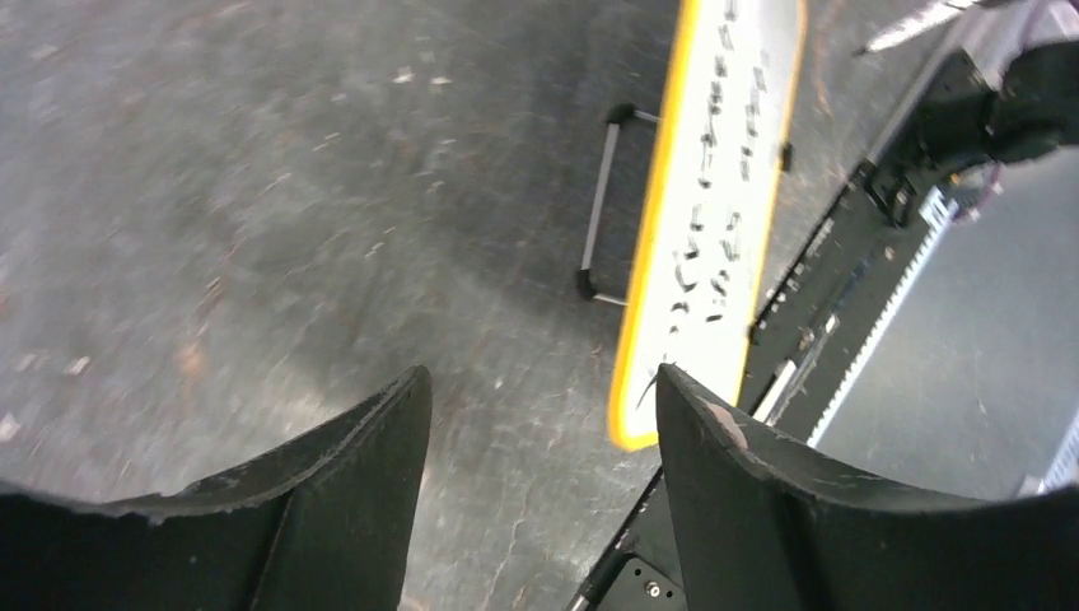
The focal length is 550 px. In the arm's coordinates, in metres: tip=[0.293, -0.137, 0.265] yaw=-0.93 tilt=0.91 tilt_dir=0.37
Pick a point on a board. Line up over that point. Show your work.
Board: pixel (739, 37)
Where the gripper would land: (427, 328)
Gap right in the image ~ 0.146 m
Gap up in the image ~ 0.159 m
Image right, in the arm's axes = (cos(yaw), sin(yaw)) = (cos(-0.93), sin(-0.93)) = (0.598, -0.802)
Image up, in the arm's axes = (-sin(yaw), cos(yaw)) = (0.802, 0.598)
Move = gap right * image right + gap up * image up = 0.146 * (0.598, -0.802) + 0.159 * (0.802, 0.598) = (0.215, -0.022) m
Goal = tip + move = (0.293, -0.137) + (0.215, -0.022) = (0.508, -0.159) m
Length of the move = sqrt(0.215**2 + (-0.022)**2) = 0.216 m
Already lined up (within 0.02 m)? 0.216 >= 0.02, so no
